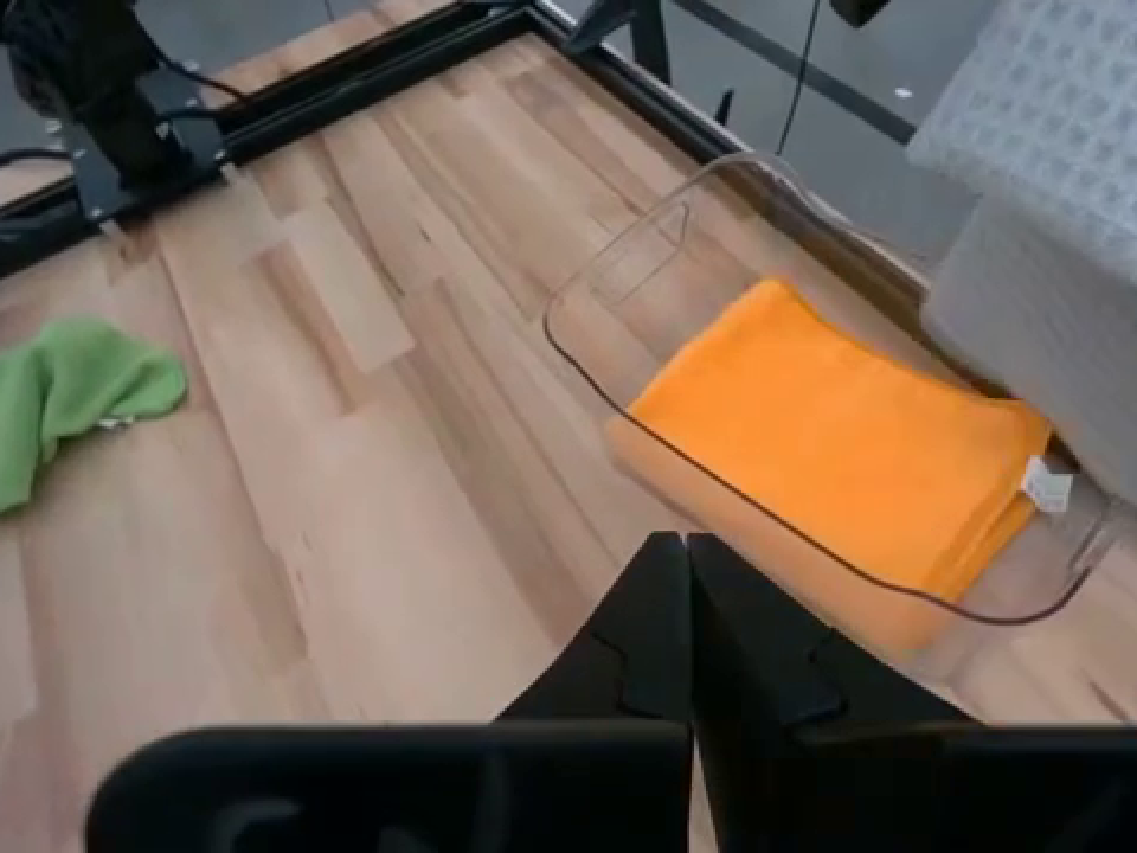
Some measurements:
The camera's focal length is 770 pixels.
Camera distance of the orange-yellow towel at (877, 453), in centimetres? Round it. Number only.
40
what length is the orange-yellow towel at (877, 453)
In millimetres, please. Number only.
202
